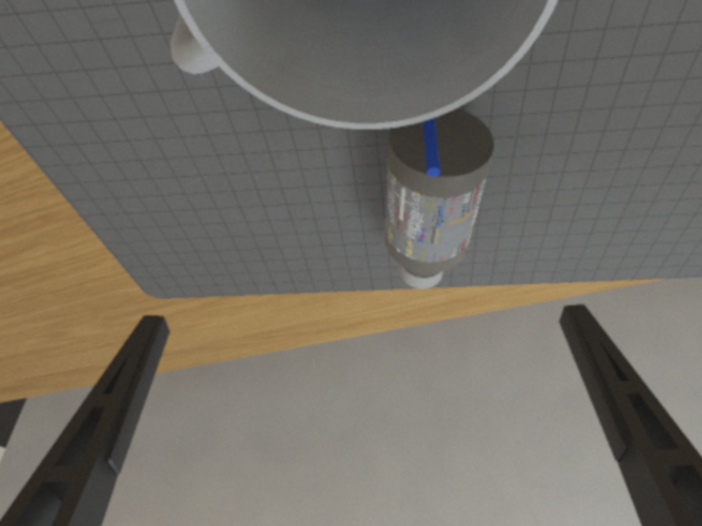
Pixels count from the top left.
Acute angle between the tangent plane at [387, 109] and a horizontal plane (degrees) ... 90 degrees
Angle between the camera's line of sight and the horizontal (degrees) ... 34 degrees
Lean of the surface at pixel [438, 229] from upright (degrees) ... 87 degrees
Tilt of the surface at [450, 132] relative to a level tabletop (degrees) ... 90 degrees
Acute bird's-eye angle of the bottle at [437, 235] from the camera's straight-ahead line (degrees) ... 2 degrees
